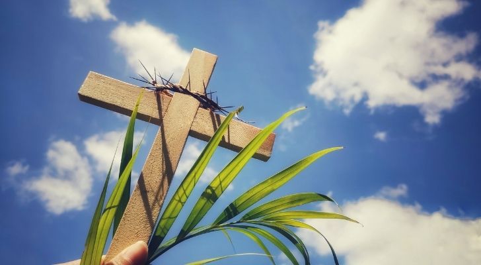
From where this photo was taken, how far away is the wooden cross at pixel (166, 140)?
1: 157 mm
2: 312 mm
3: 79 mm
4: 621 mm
2
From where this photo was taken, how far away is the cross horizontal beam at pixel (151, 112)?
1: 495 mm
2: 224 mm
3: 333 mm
3
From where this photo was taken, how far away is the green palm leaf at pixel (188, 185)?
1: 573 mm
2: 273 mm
2
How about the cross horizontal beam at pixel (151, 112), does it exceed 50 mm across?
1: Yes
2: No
2
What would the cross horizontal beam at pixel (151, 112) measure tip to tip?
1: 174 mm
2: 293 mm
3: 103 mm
1
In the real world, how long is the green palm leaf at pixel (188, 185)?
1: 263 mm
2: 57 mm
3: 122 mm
3
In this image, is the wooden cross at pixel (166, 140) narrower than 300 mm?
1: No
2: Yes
2
